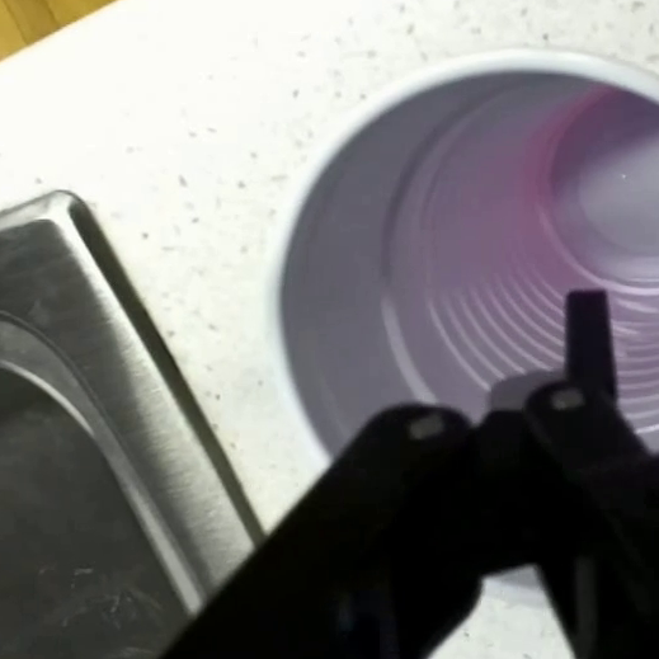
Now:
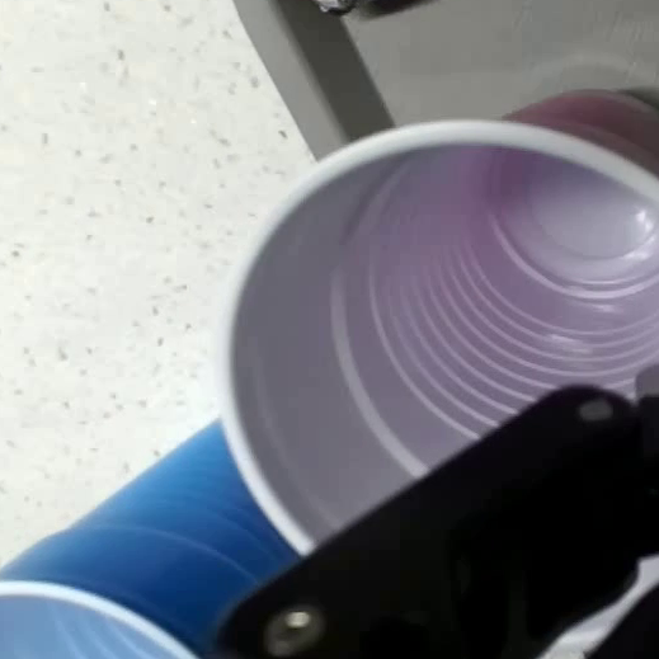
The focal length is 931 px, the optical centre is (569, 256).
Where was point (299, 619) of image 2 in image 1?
on the gripper
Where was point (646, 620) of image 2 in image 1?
on the gripper
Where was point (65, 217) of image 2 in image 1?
hidden
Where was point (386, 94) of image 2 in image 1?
out of view
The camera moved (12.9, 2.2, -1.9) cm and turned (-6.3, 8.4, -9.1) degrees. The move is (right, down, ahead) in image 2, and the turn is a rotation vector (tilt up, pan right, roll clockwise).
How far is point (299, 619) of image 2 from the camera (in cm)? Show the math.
Same point in image 1: it moves with the camera, so can't triangulate
Depth by eye ≈ 8.7 cm
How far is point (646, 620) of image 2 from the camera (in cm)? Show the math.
Same point in image 1: it moves with the camera, so can't triangulate
Depth by eye ≈ 9.0 cm
